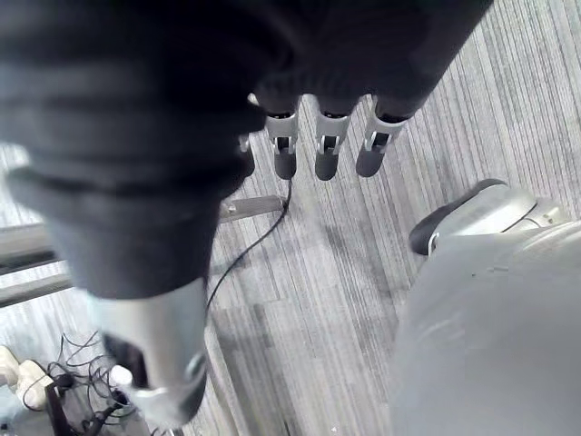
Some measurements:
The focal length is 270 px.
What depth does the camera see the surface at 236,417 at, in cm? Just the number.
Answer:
75.8
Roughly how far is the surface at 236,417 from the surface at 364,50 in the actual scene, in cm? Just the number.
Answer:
90.9
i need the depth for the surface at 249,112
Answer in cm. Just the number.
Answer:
5.7
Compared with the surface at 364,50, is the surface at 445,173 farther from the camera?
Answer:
Yes
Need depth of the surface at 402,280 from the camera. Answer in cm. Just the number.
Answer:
56.7
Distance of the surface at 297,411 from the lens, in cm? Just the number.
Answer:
69.1
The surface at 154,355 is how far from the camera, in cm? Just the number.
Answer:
7.7
